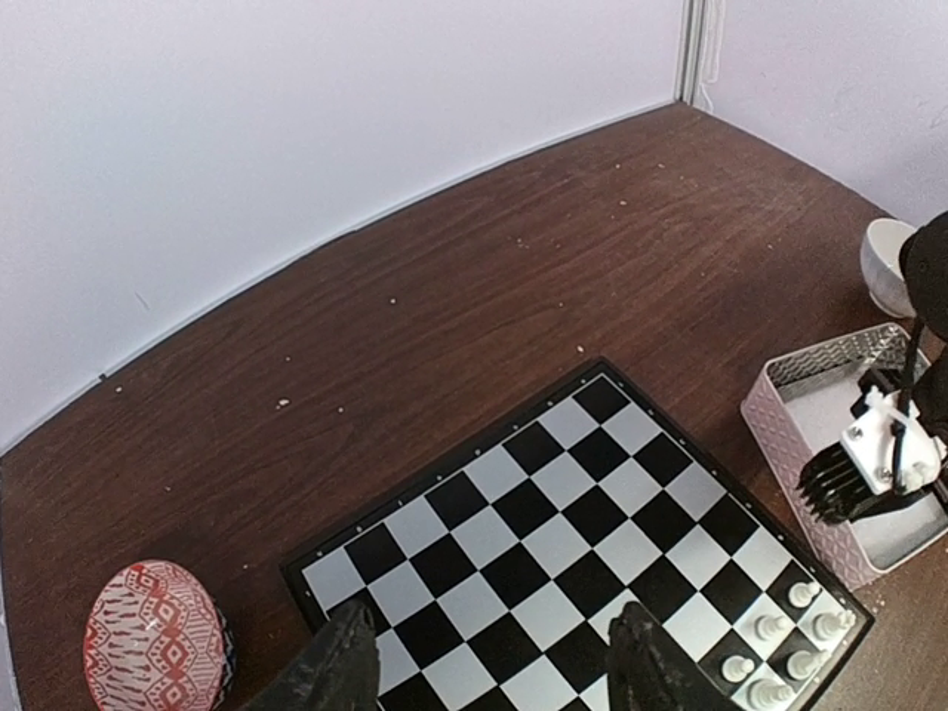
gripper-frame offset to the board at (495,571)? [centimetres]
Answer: In the end effector's frame, the offset from the fingertips to the board at (495,571) is 0.2cm to the right, 14.1cm down and 14.7cm forward.
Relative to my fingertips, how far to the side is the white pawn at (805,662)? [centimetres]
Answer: To line the gripper up with the white pawn at (805,662), it needs to move 18.9cm to the right.
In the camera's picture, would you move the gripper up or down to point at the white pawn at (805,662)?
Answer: To face the white pawn at (805,662) head-on, the arm should shift in its camera frame down.
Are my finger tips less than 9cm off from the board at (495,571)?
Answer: Nope
